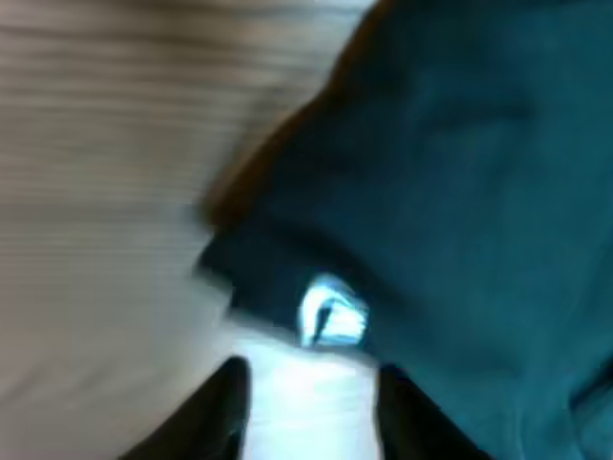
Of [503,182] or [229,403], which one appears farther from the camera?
[503,182]

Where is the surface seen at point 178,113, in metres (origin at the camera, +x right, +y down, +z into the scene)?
(-0.046, -0.042, 0.149)

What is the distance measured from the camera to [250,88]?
0.14 metres

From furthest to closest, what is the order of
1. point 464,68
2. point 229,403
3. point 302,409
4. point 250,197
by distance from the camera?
point 302,409
point 250,197
point 464,68
point 229,403

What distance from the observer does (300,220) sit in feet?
0.55

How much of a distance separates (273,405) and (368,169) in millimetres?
149

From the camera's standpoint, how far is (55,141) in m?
0.15

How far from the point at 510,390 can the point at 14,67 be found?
10.48 inches

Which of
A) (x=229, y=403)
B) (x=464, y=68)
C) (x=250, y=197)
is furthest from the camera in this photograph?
(x=250, y=197)

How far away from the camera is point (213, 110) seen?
5.85 inches

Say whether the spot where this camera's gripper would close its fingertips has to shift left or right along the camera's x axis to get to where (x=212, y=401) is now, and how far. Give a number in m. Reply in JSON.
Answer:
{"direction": "left", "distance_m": 0.017}

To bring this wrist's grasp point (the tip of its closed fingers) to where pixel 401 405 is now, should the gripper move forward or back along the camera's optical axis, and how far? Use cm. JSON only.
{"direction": "back", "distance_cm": 2.5}

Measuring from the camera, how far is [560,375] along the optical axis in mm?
224

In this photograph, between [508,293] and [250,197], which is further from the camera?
[508,293]

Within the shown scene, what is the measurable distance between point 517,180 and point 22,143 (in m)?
0.19

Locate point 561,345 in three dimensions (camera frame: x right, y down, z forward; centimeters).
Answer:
(13.4, 6.1, 21.3)

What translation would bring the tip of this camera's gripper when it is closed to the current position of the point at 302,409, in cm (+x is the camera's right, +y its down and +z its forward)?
(-0.4, 6.9, 14.1)

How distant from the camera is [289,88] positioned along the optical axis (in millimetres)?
146

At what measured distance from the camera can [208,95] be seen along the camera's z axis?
0.15 m

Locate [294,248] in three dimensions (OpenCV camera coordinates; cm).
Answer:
(-0.5, 0.8, 17.6)

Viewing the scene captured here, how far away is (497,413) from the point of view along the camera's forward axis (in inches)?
9.15

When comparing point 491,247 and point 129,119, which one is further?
point 491,247

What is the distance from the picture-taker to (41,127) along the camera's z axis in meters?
0.15

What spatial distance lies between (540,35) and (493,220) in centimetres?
7.2

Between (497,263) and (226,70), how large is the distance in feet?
0.46

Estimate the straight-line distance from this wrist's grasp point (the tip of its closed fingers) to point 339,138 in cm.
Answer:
9.1
